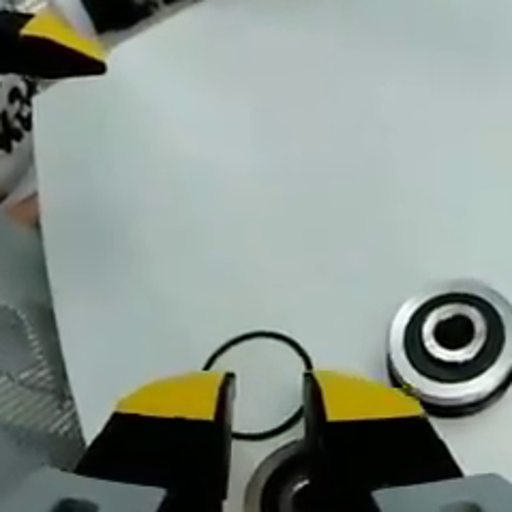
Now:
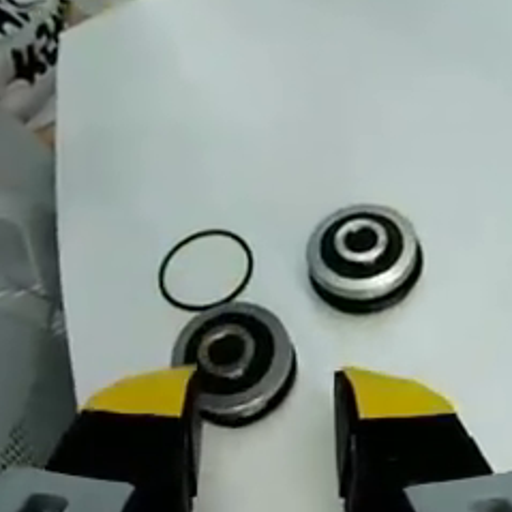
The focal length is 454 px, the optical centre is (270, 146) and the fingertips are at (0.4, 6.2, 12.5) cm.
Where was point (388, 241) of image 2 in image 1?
[482, 323]
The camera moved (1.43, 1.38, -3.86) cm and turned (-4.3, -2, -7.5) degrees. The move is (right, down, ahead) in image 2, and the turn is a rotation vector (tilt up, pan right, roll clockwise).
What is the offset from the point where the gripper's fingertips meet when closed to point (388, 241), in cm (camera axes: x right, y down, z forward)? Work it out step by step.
Match in image 1: (482, 323)
Lens distortion: too large to triangulate
Depth by eye ≈ 16.1 cm
Right of the camera ≈ 4.4 cm
Down from the camera ≈ 3.5 cm
Offset = (right, down, depth) - fingertips = (4.4, 3.5, 16.1) - (0.4, 6.2, 12.5) = (4.0, -2.7, 3.6) cm
Between the fingers? no
